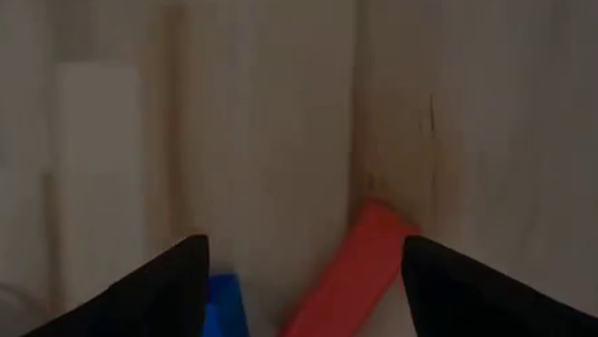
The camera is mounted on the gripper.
is the red block closer than 100 millimetres to the camera
Not visible? Then just say "NOT_FOUND". no
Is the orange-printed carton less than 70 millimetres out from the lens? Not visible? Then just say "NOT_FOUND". NOT_FOUND
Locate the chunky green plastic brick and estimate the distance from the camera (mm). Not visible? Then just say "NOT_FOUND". NOT_FOUND
